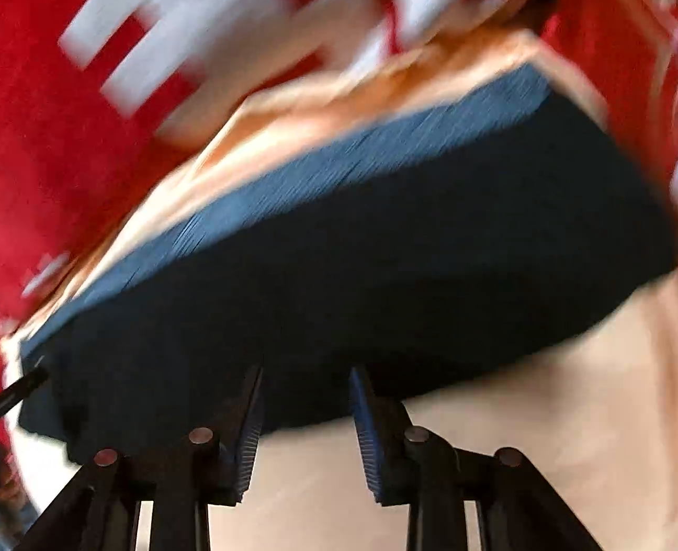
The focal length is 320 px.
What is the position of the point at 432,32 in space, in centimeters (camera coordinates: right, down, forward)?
(8.0, -19.3, 19.3)

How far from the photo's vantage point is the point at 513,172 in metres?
0.15

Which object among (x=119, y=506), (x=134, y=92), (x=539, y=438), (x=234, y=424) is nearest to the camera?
(x=119, y=506)

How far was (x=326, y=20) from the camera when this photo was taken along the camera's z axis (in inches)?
7.27

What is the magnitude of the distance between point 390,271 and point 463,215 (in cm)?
4.9

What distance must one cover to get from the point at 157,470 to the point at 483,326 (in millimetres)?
143

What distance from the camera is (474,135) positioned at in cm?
16.3

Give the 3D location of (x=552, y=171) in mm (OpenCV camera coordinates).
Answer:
(121, -59, 143)

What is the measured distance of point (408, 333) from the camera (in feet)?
0.49

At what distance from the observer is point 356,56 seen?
21.5 centimetres

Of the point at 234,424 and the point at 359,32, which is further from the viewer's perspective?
the point at 359,32

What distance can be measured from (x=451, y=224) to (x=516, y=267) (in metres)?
0.04

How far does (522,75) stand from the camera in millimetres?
172

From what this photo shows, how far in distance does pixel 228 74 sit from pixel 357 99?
10.5cm

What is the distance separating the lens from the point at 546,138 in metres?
0.15

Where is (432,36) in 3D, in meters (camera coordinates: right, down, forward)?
(0.080, -0.190, 0.195)

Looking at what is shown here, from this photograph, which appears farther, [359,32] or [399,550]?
[359,32]

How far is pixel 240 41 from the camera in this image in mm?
185

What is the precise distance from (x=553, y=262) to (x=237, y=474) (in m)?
0.16

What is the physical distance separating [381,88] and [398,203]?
0.375 feet

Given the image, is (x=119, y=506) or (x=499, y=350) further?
(x=499, y=350)

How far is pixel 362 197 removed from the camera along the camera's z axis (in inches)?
6.91

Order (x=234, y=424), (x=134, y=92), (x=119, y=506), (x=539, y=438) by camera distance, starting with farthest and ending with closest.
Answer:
(x=134, y=92) → (x=539, y=438) → (x=234, y=424) → (x=119, y=506)
